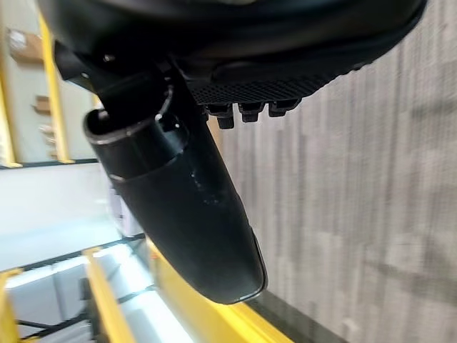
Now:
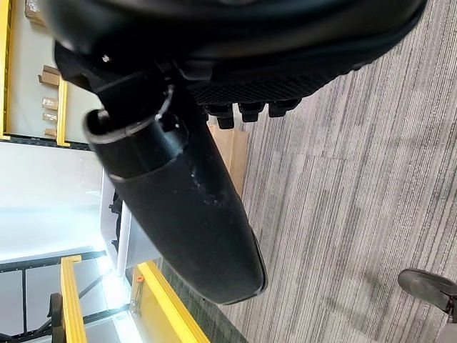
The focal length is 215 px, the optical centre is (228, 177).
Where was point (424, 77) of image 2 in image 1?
hidden
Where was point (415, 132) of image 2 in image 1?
hidden
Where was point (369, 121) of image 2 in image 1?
hidden
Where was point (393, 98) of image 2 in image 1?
hidden
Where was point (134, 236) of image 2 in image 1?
hidden
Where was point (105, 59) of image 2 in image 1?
on the gripper
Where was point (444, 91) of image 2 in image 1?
hidden
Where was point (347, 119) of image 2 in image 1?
hidden
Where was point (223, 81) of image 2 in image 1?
on the gripper
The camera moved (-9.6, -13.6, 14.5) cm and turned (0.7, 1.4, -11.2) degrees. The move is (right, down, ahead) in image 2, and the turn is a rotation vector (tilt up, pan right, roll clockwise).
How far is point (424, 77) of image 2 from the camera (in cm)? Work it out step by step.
Match in image 1: hidden, so can't triangulate
Depth by eye ≈ 47.6 cm
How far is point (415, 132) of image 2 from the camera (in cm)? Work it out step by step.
Match in image 1: hidden, so can't triangulate
Depth by eye ≈ 48.4 cm
